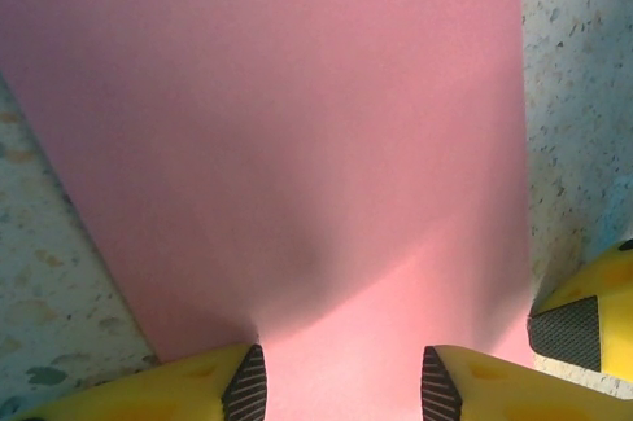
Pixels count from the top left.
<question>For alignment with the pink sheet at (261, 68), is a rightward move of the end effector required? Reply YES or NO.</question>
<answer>NO.</answer>
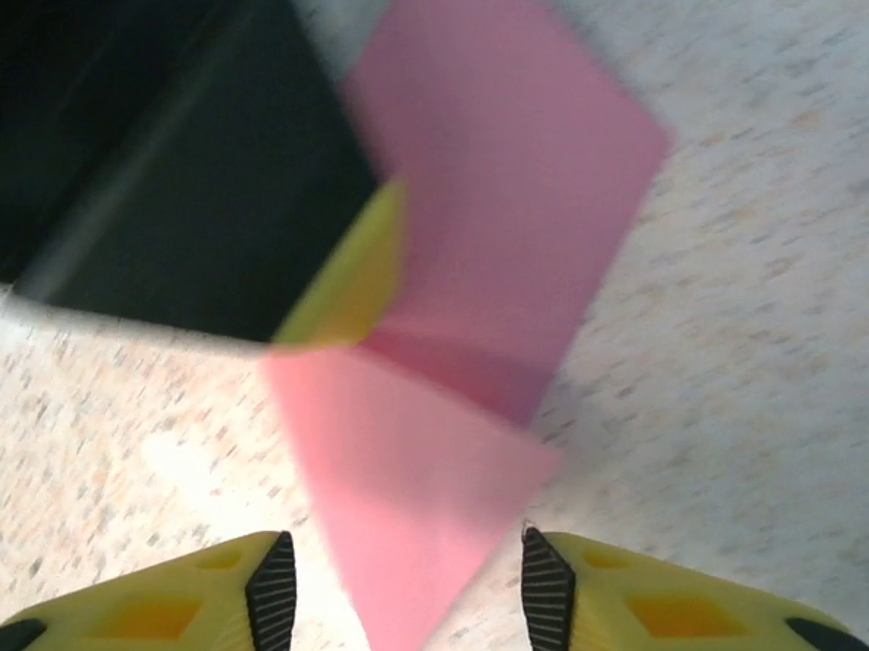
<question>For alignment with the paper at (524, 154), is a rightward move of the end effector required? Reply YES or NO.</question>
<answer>YES.</answer>
